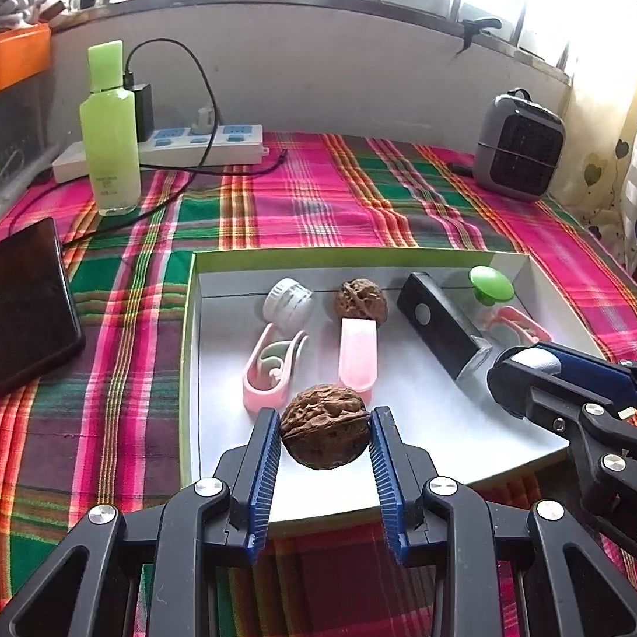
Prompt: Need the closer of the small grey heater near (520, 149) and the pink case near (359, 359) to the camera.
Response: The pink case is closer.

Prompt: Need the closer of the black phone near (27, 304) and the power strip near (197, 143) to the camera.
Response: The black phone is closer.

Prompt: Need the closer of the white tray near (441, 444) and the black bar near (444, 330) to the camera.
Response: The white tray is closer.

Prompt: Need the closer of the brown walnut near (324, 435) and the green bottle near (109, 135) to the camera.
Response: The brown walnut is closer.

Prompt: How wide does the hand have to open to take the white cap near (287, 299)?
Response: That'd be about 2.4 centimeters.

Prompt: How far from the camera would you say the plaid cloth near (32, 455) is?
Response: Roughly 13.0 centimeters from the viewpoint.

